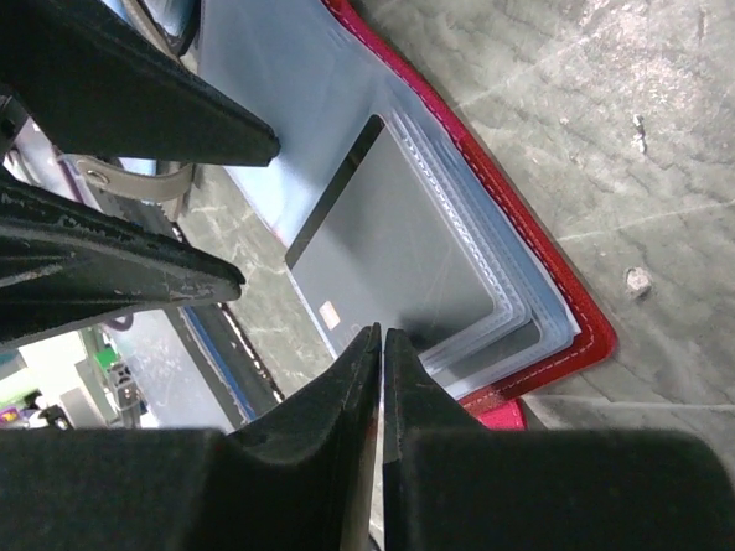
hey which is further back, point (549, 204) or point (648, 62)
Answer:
point (549, 204)
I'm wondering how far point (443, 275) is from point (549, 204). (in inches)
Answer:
1.2 inches
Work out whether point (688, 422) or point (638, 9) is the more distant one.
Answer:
point (688, 422)
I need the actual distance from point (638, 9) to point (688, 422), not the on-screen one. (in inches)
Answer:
3.2 inches
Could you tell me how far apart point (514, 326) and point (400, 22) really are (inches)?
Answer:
3.0 inches
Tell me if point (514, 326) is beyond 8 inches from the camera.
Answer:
no
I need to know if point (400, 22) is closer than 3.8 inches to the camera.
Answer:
no
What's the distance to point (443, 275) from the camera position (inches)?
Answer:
5.1 inches
